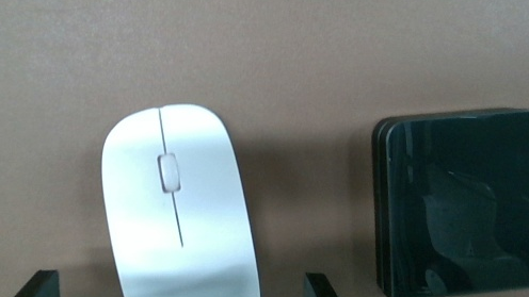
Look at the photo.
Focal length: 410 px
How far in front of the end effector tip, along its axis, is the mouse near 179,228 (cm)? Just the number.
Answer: 1.4
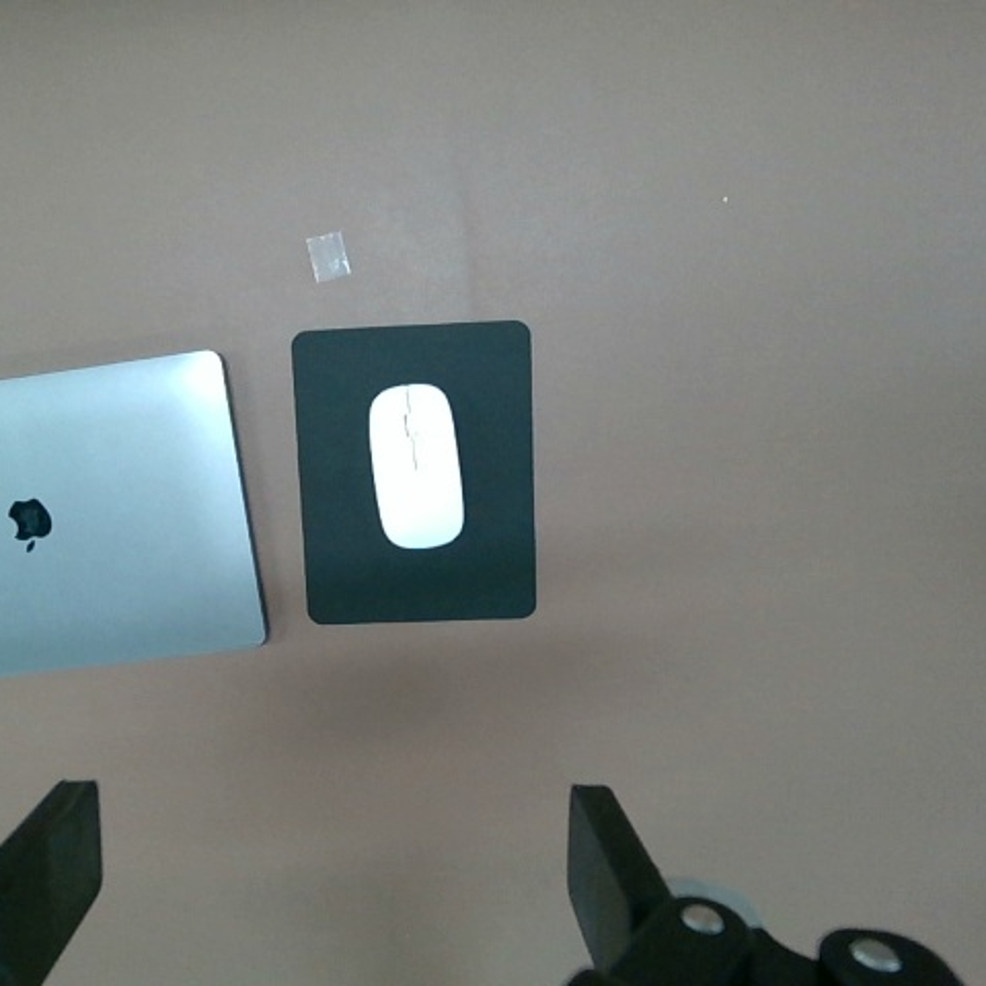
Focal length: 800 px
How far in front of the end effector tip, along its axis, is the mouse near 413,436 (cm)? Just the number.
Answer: 39.0
